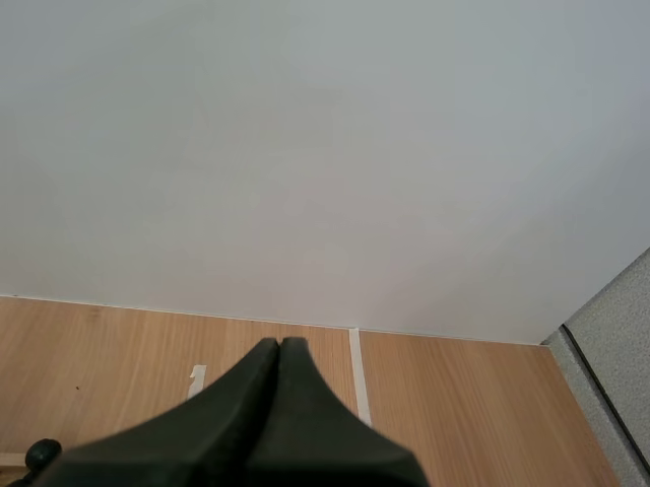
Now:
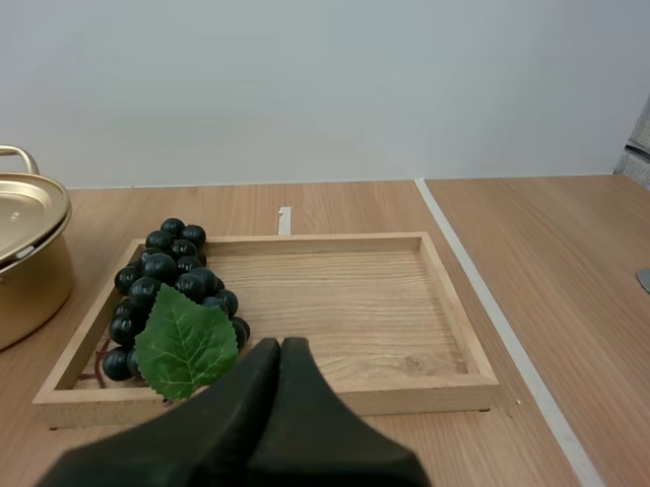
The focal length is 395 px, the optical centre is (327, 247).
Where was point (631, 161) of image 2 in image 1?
[558, 340]
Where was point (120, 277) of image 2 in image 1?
out of view
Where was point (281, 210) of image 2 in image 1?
[194, 372]
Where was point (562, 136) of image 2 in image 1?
[503, 315]
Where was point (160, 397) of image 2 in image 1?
out of view
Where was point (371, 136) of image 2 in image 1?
[310, 292]
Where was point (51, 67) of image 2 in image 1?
out of view
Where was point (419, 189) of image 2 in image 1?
[351, 346]
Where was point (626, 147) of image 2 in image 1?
[561, 326]
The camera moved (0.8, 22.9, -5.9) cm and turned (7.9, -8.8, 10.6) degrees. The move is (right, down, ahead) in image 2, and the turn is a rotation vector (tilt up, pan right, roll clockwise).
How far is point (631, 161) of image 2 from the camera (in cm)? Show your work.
Match in image 1: (558, 340)
Lens distortion: small
Corrected for the turn = (558, 340) rotated by (-7.9, 8.8, -10.6) degrees = (681, 356)
Parallax in y = 356 - 161 = 195 px
Pixels from centre = 356 - 247 = 109 px
Depth = (focal length * move down - pixels from centre * move ahead) / parallax = (395 * 22.9 - 109 * (-5.9)) / 195 = (9045.5 - (-643.1)) / 195 = 9688.6 / 195 = 49.7 cm
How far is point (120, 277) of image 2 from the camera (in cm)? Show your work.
Match in image 1: out of view, so can't triangulate
Depth ~ 26.9 cm
